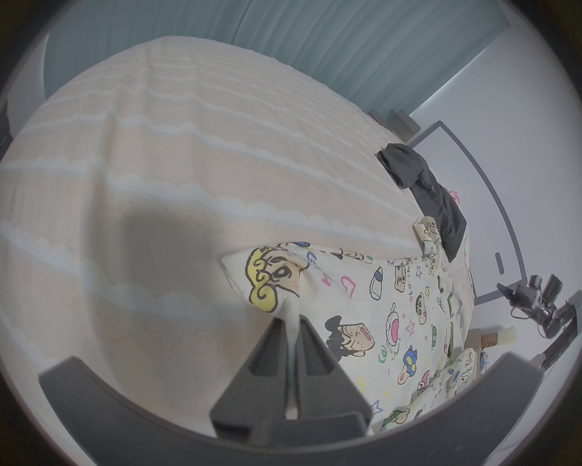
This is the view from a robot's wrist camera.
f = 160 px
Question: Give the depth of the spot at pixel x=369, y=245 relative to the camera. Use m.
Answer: approximately 0.186 metres

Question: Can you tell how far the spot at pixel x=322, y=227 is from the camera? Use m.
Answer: approximately 0.156 metres

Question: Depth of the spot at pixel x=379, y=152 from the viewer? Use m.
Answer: approximately 0.373 metres

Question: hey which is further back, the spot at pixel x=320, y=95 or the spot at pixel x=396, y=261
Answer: the spot at pixel x=320, y=95

